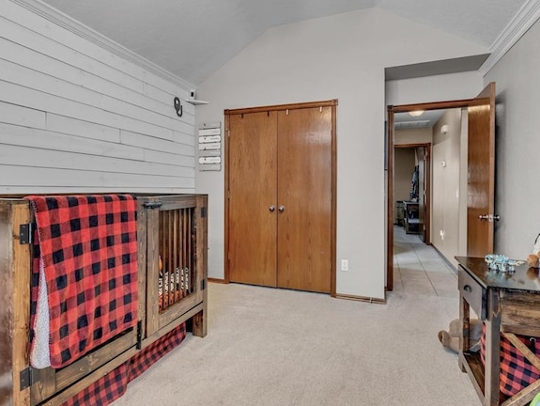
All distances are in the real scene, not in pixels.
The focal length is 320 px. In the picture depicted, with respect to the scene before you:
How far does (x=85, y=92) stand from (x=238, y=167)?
175 centimetres

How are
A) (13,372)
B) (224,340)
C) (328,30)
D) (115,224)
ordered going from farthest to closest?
1. (328,30)
2. (224,340)
3. (115,224)
4. (13,372)

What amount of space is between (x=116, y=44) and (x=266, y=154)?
1.78 m

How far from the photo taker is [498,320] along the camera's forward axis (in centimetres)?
151

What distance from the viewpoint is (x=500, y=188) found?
282cm

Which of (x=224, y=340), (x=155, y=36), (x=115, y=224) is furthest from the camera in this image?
(x=155, y=36)

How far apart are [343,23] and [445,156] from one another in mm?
3556

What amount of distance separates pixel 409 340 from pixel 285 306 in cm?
112

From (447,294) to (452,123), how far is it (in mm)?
3121

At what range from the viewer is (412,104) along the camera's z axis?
3.50 m

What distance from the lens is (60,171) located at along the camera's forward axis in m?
2.30

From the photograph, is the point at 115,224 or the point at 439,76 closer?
the point at 115,224

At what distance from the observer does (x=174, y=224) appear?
2160 mm

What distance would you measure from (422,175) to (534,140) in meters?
6.00

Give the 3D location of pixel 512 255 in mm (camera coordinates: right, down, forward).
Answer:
(1877, 403, 2530)

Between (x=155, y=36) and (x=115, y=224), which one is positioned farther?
(x=155, y=36)

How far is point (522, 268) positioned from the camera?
177cm

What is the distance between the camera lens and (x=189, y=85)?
12.5 feet

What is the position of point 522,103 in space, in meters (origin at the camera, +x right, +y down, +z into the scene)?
(1.85, -0.73, 2.37)

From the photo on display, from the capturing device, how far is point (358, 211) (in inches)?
132

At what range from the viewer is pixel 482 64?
3125mm

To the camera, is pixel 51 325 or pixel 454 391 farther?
pixel 454 391

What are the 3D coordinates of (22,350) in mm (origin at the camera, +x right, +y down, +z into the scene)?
(-959, 568, 1236)
